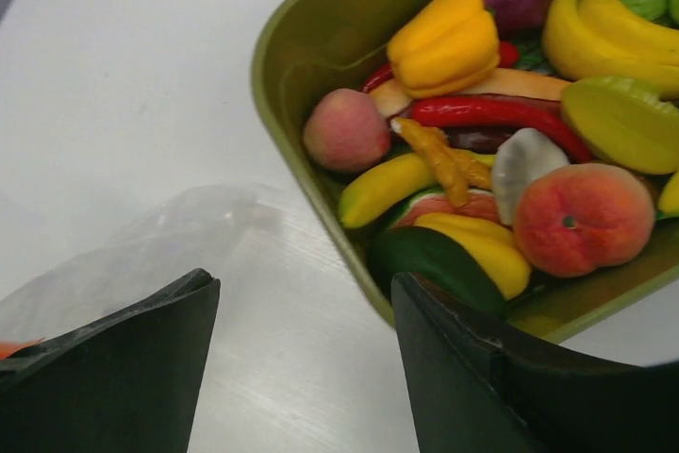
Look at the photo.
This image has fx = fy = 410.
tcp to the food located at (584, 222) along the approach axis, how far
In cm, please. Something like 8.2 cm.
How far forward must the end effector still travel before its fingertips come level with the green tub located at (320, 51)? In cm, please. About 23.5 cm, forward only.
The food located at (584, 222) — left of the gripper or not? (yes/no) No.
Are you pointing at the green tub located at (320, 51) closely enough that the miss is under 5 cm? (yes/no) Yes.
